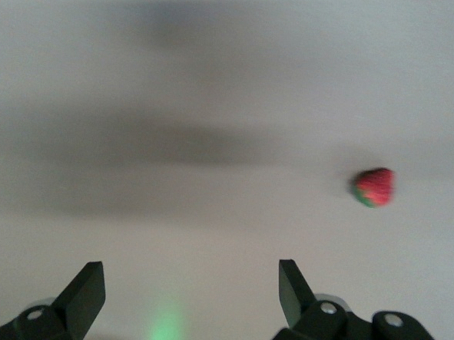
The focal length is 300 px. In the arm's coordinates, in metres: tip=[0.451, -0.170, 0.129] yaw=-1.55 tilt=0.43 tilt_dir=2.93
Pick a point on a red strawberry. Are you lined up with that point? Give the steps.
Red strawberry: pixel (374, 184)
Where the gripper would land: (213, 145)
Gap right in the image ≈ 0.149 m
Gap up in the image ≈ -0.025 m
Image right, in the arm's axes = (cos(yaw), sin(yaw)) = (cos(-1.55), sin(-1.55)) = (0.021, -1.000)
Image up, in the arm's axes = (-sin(yaw), cos(yaw)) = (1.000, 0.021)
Move = gap right × image right + gap up × image up = 0.149 × (0.021, -1.000) + (-0.025) × (1.000, 0.021) = (-0.022, -0.150) m
Goal = tip + move = (0.451, -0.170) + (-0.022, -0.150) = (0.429, -0.320) m
Length of the move = √((-0.022)² + (-0.150)²) = 0.152 m
Lined up (within 0.02 m)? 0.152 ≥ 0.02, so no
